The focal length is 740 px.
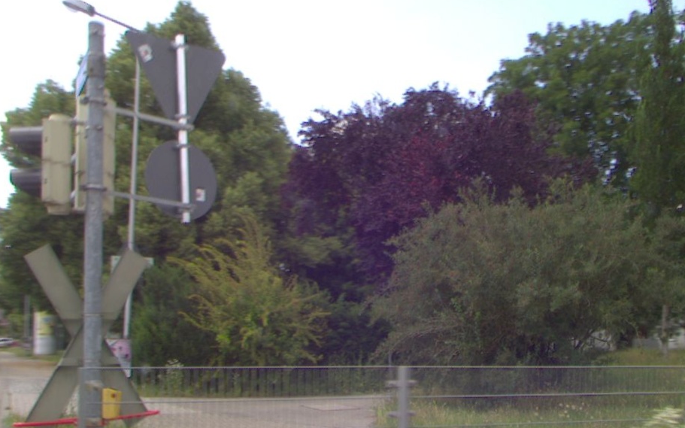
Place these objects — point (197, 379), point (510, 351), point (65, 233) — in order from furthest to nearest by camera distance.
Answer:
point (65, 233), point (197, 379), point (510, 351)

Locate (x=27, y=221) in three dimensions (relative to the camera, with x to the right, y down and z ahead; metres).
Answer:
(-13.32, 0.37, 32.12)

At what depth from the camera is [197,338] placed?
17.2 metres

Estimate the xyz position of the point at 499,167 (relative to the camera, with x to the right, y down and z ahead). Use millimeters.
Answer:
(4263, -1183, 20132)

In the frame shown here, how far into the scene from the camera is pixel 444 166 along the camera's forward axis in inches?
796

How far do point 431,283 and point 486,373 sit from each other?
226 cm

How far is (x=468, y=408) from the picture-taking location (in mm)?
12653

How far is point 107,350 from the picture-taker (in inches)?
205

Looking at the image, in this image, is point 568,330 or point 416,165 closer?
point 568,330

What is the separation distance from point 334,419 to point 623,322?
562 centimetres

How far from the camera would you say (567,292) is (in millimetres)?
11724

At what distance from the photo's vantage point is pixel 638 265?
12978 millimetres

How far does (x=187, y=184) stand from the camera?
5.81m

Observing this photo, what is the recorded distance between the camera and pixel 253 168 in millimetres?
34877

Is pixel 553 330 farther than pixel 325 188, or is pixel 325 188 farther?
pixel 325 188

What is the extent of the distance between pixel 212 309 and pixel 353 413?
562 centimetres

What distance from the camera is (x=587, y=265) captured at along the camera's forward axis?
39.9 feet

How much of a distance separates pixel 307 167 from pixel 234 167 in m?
9.99

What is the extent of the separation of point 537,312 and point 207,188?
293 inches

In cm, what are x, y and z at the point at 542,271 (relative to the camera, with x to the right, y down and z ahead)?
(339, 93, 1234)

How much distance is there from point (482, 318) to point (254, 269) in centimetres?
725

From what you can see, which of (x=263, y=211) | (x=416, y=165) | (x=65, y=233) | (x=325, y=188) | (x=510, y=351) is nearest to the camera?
(x=510, y=351)

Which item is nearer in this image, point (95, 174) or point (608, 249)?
point (95, 174)
